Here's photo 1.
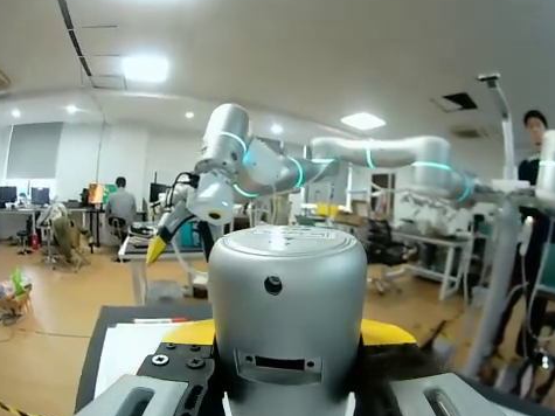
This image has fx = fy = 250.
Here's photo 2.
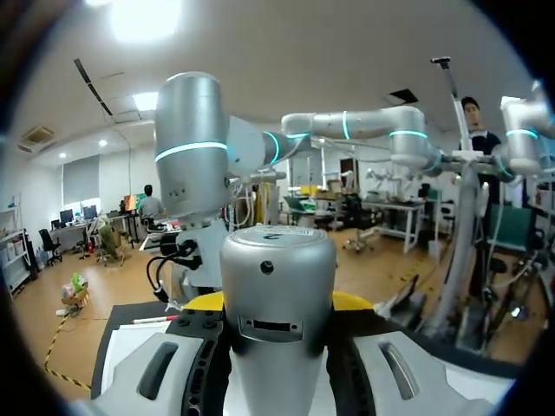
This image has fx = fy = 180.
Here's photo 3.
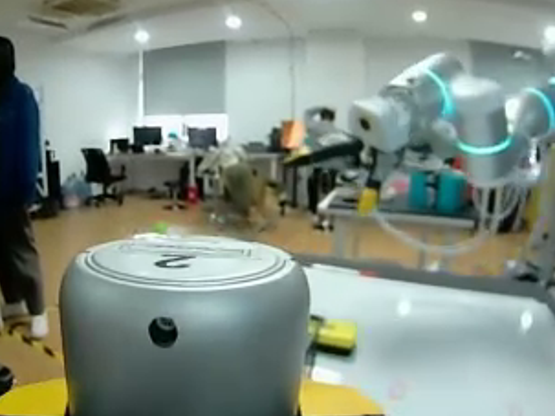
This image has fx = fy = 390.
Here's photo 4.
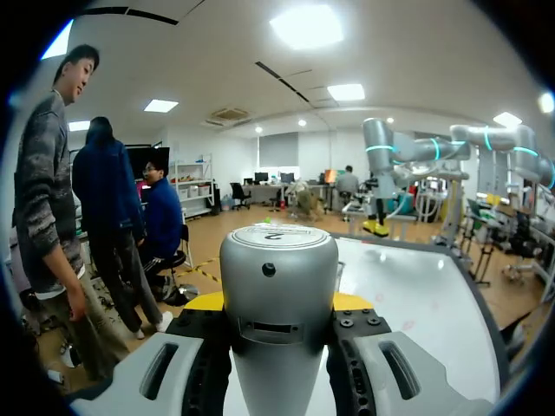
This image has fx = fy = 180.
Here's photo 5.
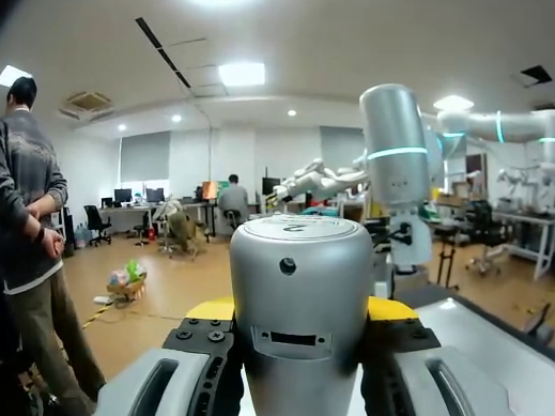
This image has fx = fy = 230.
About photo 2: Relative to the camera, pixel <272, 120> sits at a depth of 12.6 ft.
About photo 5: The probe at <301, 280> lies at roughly 0.2 ft from the camera.
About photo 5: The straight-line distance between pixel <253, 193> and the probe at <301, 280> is 15.2 ft.
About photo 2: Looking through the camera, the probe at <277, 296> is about 0.2 ft away.
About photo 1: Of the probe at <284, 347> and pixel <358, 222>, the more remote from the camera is pixel <358, 222>.
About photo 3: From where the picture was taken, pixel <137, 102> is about 18.8 ft away.
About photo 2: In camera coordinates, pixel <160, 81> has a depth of 5.0 ft.
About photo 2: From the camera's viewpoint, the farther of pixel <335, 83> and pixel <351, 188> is pixel <351, 188>.
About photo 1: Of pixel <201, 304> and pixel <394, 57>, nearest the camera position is pixel <201, 304>.
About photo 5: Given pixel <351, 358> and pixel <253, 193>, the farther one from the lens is pixel <253, 193>.
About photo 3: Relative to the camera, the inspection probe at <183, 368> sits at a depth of 0.2 ft.
